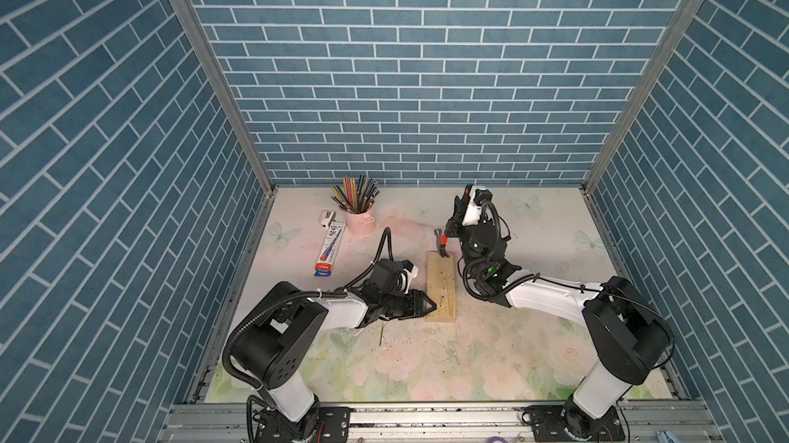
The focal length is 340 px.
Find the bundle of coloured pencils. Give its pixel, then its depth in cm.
(352, 195), 104.4 cm
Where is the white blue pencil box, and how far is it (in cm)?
(325, 262), 100.9 cm
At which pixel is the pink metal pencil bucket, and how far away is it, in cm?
(360, 225), 103.2 cm
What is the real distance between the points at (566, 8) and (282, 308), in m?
0.912
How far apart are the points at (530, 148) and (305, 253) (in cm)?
82.0
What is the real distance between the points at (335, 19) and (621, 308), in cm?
87.5
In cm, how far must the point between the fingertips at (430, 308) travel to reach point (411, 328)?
7.5
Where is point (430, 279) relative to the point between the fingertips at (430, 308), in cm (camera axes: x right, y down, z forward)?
0.2, -6.8, 5.1
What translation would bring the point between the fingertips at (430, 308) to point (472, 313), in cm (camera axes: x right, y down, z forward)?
11.7, 2.3, 2.6
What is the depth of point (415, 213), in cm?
115.4
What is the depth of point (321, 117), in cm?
105.2
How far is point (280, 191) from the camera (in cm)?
123.1
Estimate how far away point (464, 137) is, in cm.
111.3
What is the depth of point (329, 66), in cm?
92.6
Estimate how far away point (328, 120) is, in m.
1.059
